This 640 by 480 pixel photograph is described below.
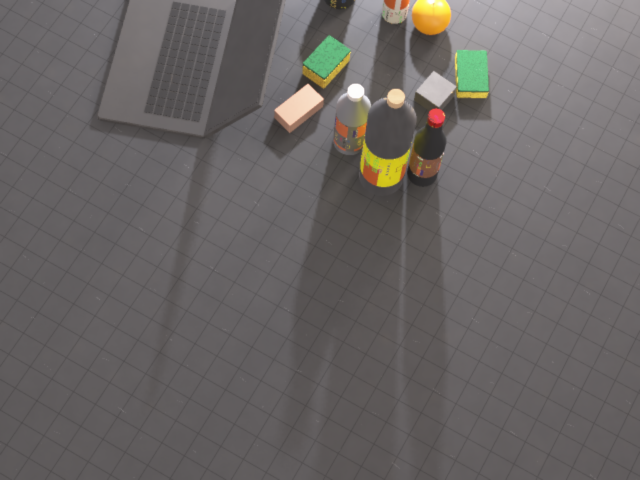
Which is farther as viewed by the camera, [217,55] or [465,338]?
[217,55]

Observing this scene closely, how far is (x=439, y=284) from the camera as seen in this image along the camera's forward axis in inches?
96.51

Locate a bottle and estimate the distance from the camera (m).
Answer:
[387, 144], 2.325 m

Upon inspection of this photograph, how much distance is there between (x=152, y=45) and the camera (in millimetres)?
2621

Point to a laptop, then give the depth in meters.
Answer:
[191, 64], 2.606 meters

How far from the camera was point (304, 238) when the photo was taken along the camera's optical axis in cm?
247.8

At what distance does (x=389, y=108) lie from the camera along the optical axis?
2.268 meters

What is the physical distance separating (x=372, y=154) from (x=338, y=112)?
0.375 ft

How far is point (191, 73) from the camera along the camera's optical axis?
2597mm

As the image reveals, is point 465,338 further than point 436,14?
No

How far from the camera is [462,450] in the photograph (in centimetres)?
232.6

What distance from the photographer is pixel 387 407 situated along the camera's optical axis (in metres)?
2.352

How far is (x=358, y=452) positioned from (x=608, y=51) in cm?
99.7

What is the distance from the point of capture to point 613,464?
232.6 cm

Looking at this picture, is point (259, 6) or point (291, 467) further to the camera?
point (259, 6)

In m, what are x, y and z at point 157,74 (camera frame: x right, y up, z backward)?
(-0.325, 0.331, -2.593)

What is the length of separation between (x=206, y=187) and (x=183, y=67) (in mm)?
267

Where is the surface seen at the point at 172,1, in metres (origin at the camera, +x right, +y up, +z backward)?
(-0.303, 0.491, -2.664)

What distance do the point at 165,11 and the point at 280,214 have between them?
508 millimetres
